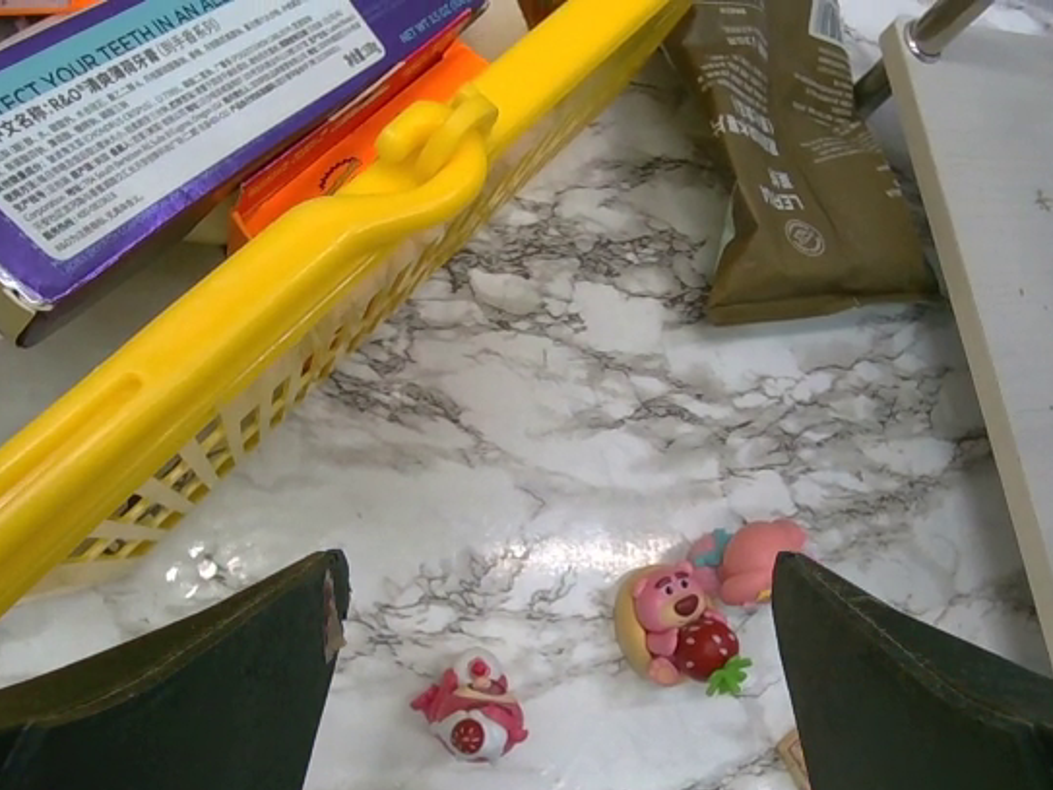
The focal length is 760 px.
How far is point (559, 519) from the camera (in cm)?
39.8
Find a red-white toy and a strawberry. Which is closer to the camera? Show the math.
Red-white toy: at (474, 713), depth ≈ 30.7 cm
Strawberry: at (706, 655), depth ≈ 35.5 cm
Depths: 30.7 < 35.5
Closer: red-white toy
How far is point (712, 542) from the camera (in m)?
0.416
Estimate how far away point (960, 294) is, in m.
0.461
